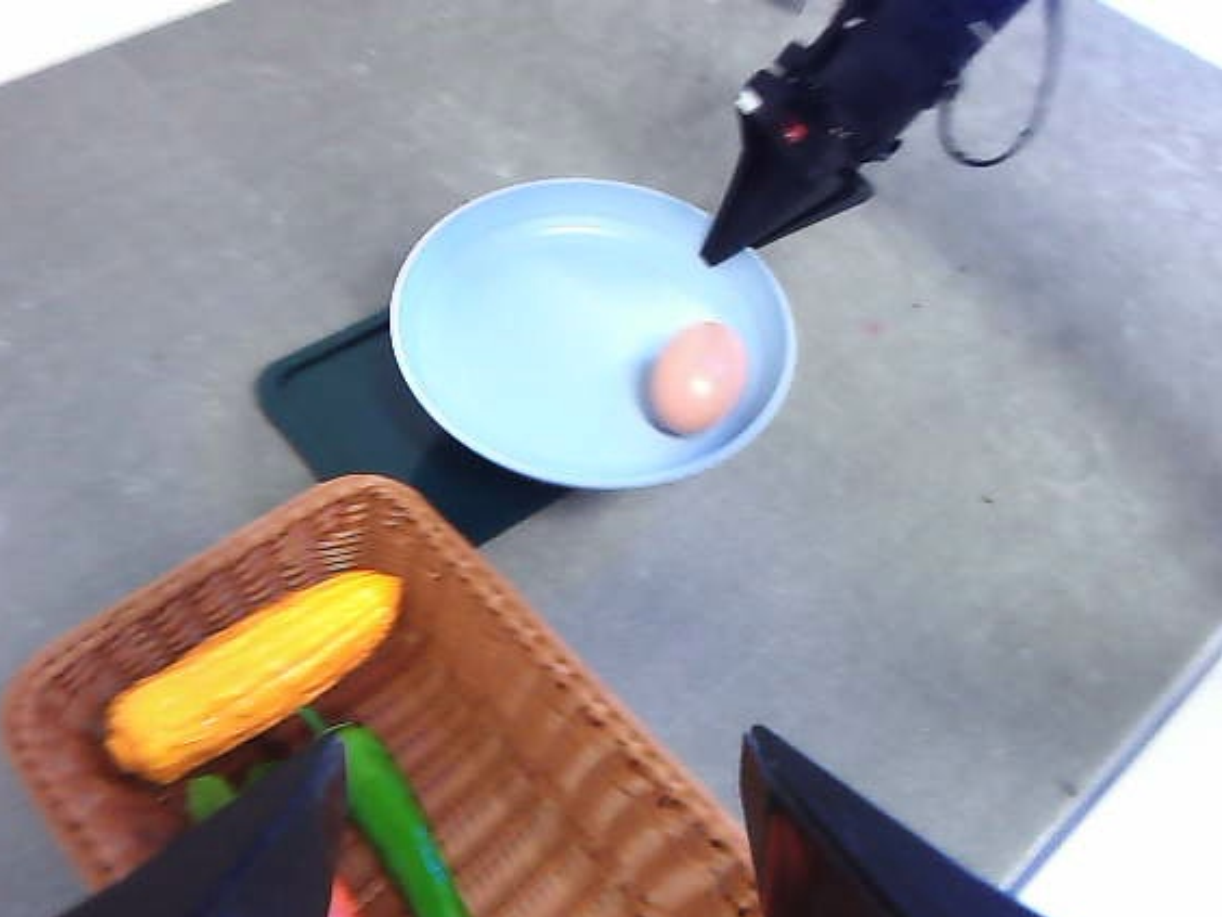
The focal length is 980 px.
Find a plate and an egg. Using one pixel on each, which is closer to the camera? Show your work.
Plate: pixel (538, 302), depth ≈ 58.8 cm
Egg: pixel (696, 380), depth ≈ 53.4 cm
Compare the depths: 53.4 < 58.8
Closer to the camera: egg
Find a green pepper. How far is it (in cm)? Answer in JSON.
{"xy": [384, 807], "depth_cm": 40.4}
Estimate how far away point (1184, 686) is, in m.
0.515
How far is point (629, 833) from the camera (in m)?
0.418
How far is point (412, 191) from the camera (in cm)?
67.9
